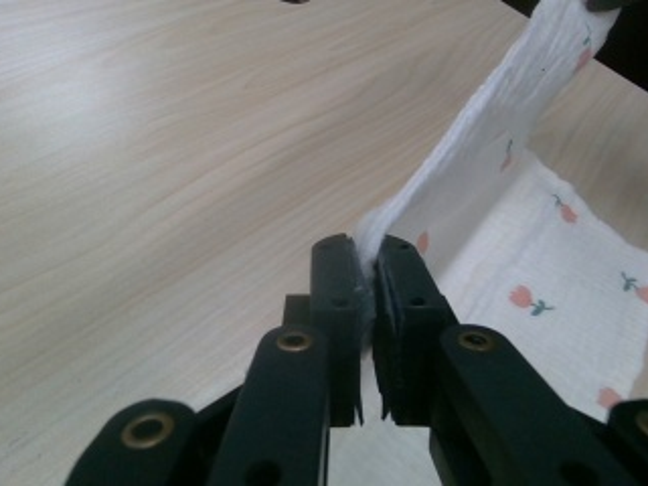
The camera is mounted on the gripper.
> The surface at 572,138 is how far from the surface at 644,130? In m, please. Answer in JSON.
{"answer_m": 0.103}
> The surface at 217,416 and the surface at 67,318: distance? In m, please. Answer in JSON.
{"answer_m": 0.173}
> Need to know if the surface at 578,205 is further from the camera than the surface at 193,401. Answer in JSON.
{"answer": true}
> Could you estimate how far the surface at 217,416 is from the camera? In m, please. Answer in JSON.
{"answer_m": 0.063}
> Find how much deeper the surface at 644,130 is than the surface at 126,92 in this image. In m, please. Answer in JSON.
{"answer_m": 0.137}
